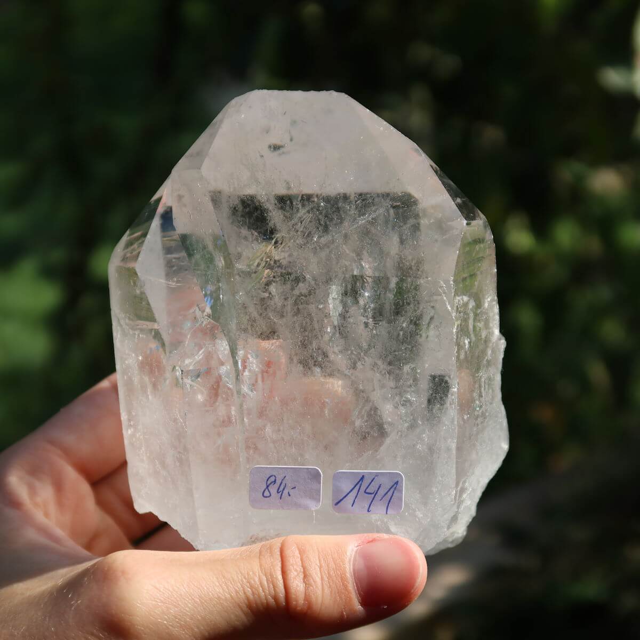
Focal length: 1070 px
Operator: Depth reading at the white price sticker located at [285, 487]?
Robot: Roughly 0.261 metres.
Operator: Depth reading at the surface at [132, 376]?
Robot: Roughly 0.270 metres.
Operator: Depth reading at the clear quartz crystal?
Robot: Roughly 0.258 metres.
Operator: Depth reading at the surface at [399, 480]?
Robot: Roughly 0.261 metres.
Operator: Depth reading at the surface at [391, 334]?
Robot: Roughly 0.258 metres.
